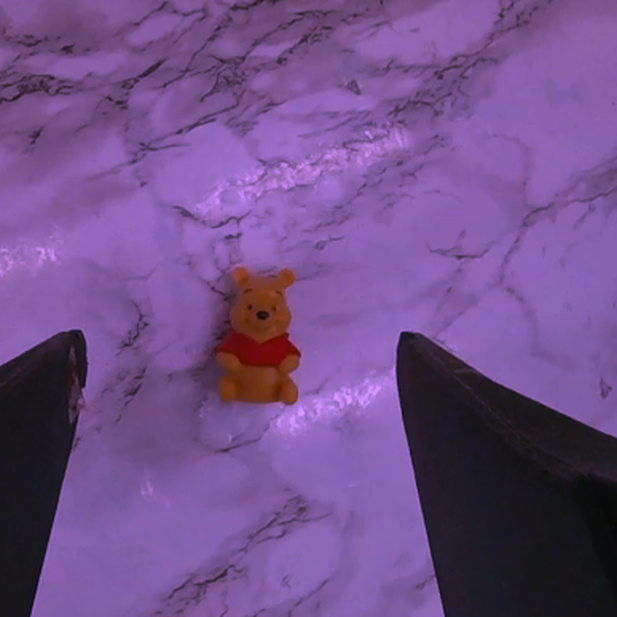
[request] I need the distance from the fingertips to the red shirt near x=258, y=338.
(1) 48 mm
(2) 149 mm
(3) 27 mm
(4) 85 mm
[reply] (4)
